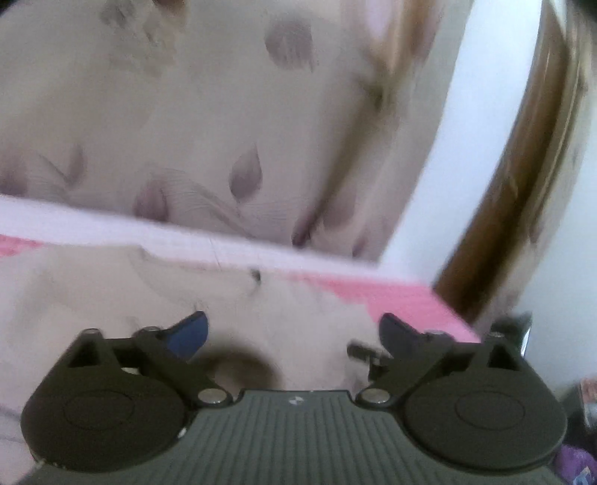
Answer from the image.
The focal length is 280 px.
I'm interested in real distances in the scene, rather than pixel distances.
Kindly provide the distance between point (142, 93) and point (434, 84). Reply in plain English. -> Straight line: 50.3 cm.
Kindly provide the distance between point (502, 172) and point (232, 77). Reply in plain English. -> Straight line: 87.5 cm.
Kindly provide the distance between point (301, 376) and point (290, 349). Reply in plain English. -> Straight line: 3.6 cm.
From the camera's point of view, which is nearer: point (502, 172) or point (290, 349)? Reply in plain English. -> It looks like point (290, 349) is nearer.
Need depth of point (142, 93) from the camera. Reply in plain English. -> The depth is 28.4 cm.
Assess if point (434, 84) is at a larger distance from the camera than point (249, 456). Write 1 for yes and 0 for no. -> 1
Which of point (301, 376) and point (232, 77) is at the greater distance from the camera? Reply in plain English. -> Looks like point (232, 77).
